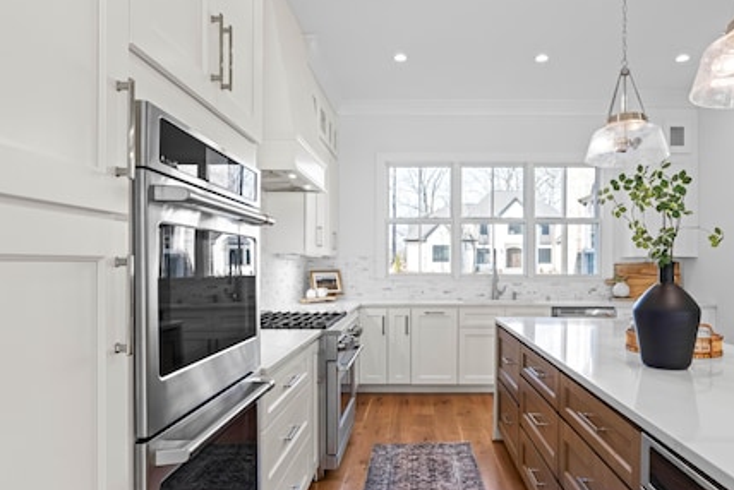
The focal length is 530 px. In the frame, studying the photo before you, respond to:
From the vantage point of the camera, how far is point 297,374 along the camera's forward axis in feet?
7.53

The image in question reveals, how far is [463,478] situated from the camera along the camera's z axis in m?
2.79

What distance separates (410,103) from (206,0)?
399 centimetres

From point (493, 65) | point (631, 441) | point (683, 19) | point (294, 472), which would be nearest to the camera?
point (631, 441)

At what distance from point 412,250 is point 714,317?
289 centimetres

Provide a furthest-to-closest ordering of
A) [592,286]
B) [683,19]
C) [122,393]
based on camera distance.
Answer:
[592,286]
[683,19]
[122,393]

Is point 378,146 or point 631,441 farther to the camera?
point 378,146

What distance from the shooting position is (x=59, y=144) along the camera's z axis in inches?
33.0

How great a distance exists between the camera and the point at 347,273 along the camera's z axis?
5315mm

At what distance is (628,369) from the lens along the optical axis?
1661 mm

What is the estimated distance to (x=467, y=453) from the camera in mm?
3192

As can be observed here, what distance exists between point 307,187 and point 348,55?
4.53ft

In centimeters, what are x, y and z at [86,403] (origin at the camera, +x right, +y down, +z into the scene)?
(-45, 26, 89)

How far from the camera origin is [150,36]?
3.62 ft

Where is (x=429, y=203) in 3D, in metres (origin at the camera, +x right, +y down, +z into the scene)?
(0.66, -0.42, 5.39)

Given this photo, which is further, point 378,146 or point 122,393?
point 378,146

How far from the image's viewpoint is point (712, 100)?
195 centimetres

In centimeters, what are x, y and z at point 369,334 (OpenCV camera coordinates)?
(4, 83, 481)

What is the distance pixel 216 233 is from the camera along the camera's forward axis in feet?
4.59

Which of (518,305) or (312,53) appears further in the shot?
(518,305)

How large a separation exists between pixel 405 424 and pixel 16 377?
11.3ft

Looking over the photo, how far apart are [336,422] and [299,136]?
158 centimetres

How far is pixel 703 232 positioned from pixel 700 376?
399 cm
